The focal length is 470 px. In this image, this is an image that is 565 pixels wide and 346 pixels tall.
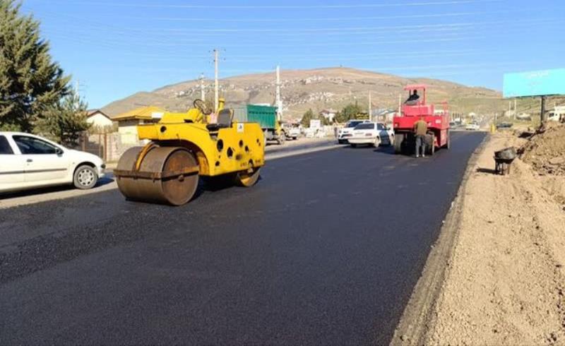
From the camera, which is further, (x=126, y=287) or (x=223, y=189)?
(x=223, y=189)

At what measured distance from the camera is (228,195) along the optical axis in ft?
35.6

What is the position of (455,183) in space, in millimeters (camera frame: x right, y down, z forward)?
(4535, 269, 12453)

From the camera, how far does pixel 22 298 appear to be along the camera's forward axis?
4680 millimetres

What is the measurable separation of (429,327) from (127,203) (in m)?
7.26

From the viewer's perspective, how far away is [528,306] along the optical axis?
4426 millimetres

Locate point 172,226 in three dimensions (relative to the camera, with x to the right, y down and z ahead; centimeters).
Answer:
(-179, 87, 773)

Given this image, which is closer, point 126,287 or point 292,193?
point 126,287

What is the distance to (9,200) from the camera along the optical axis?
10.6 metres

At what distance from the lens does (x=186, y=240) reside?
6.82m

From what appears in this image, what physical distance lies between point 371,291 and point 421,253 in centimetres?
161

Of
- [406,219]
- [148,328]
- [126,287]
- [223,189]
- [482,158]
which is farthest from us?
[482,158]

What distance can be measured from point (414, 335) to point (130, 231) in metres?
4.90

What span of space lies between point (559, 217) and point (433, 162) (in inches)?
369

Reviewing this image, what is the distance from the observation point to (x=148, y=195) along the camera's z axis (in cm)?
941

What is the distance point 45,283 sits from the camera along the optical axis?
5090 millimetres

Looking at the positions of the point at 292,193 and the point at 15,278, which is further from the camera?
the point at 292,193

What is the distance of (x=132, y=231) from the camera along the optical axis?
7336mm

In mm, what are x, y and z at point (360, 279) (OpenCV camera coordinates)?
(850, 1158, 5164)

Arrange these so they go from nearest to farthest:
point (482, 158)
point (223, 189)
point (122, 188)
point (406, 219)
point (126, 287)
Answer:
point (126, 287), point (406, 219), point (122, 188), point (223, 189), point (482, 158)

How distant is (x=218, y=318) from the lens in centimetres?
416

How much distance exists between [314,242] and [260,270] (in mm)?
1427

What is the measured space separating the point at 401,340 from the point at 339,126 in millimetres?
58625
